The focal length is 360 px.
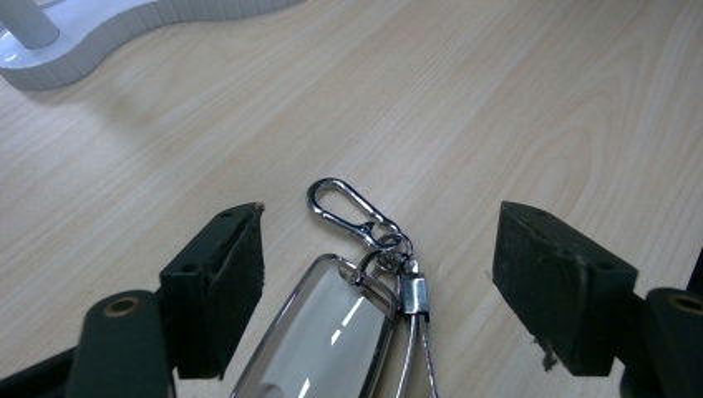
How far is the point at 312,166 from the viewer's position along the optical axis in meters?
0.171

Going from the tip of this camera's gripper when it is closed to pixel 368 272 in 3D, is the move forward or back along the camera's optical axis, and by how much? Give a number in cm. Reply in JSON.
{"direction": "forward", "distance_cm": 3.3}

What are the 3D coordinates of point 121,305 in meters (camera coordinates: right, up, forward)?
(-0.042, -0.019, 0.065)

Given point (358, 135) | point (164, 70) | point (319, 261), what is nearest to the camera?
point (319, 261)

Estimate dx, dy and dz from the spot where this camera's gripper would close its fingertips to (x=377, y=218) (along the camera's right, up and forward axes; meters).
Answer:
(0.001, -0.001, 0.041)

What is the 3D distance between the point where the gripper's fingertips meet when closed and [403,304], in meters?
0.034

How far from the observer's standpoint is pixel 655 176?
16.5 cm

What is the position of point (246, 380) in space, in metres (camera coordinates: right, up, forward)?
(-0.035, -0.061, 0.120)

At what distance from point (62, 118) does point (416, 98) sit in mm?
189

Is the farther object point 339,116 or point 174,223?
point 339,116

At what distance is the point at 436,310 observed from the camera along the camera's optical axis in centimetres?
13.8

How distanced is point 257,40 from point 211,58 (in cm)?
3.0

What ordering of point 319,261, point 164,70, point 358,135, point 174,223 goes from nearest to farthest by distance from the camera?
point 319,261
point 174,223
point 358,135
point 164,70

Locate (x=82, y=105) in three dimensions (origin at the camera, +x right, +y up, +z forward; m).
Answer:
(-0.147, 0.051, 0.195)

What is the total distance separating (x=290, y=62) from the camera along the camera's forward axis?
206mm

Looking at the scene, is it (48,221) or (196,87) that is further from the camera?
(196,87)

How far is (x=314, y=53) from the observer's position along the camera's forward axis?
0.209m

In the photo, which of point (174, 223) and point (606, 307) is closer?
point (606, 307)

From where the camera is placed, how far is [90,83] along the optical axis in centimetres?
20.2

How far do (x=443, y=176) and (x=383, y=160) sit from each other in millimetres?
29

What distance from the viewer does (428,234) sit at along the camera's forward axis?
0.503 feet

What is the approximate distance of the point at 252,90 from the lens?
0.196 meters

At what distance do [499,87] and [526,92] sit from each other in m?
0.014

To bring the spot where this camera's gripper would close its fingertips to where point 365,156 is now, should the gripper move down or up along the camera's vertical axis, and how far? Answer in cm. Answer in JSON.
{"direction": "up", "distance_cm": 2.8}

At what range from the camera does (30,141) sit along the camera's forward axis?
0.602 ft

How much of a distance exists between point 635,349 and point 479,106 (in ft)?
0.479
